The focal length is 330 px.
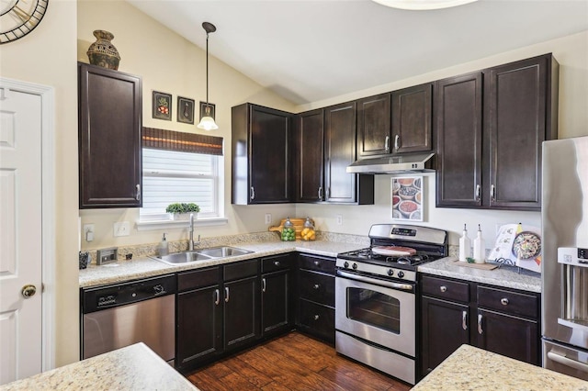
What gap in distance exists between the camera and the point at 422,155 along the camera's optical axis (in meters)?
2.85

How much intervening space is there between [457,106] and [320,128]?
4.78 feet

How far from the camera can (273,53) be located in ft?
10.9

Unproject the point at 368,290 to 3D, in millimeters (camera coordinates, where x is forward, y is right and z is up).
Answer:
(2840, 638, -810)

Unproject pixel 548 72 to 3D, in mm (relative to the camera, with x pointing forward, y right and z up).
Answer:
(2256, 1724, 836)

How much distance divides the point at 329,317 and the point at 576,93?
2684 mm

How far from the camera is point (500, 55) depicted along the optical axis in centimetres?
274

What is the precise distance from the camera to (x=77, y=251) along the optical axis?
2.01m

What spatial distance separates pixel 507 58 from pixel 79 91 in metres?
3.27

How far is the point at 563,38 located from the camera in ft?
8.07

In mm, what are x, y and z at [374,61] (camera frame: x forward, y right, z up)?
(3127, 754, 1253)

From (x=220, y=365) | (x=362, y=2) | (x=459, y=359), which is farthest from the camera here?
(x=220, y=365)

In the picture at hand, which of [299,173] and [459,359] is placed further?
[299,173]

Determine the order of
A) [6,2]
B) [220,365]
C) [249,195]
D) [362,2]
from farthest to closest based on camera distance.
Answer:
[249,195] → [220,365] → [362,2] → [6,2]

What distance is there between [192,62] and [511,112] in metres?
2.88

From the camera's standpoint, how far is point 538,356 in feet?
6.63

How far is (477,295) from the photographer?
7.45 feet

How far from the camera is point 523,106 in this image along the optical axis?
2.35 metres

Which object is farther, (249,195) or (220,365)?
(249,195)

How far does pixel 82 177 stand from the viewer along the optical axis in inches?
91.6

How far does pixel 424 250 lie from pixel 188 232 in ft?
7.55

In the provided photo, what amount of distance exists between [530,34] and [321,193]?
2226mm

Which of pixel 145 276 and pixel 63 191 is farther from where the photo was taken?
pixel 145 276
